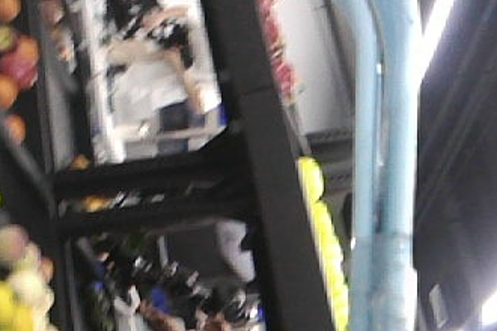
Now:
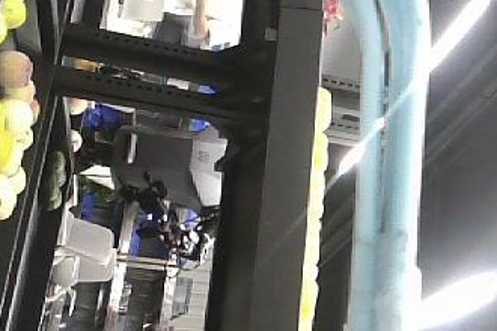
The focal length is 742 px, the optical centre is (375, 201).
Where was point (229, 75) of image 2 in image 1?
[220, 167]
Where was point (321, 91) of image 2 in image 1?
[302, 161]
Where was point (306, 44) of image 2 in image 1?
[272, 121]
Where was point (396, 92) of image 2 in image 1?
moved
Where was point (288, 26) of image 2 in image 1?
[250, 110]
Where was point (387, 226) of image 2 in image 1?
moved
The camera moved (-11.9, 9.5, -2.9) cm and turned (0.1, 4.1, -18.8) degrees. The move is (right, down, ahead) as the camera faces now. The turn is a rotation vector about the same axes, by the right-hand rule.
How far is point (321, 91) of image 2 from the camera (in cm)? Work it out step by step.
In image 1: (302, 161)
Lens distortion: small
Corrected for the turn = (302, 161) rotated by (-0.1, -4.1, 18.8) degrees = (266, 132)
Disparity in x = 266 - 321 = -55 px
Pixels from centre = 266 - 375 = -109 px
Depth = (focal length · move right - pixels from centre · move ahead) / disparity = (742 · (-11.9) - (-109) · (-2.9)) / (-55) = (-8829.8 - 316.1) / (-55) = -9145.9 / (-55) = 166.3 cm
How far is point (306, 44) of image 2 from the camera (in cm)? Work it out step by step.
In image 1: (272, 121)
Lens distortion: small
Corrected for the turn = (272, 121) rotated by (-0.1, -4.1, 18.8) degrees = (250, 83)
Disparity in x = 250 - 306 = -56 px
Pixels from centre = 250 - 375 = -125 px
Depth = (focal length · move right - pixels from centre · move ahead) / disparity = (742 · (-11.9) - (-125) · (-2.9)) / (-56) = (-8829.8 - 362.5) / (-56) = -9192.3 / (-56) = 164.1 cm
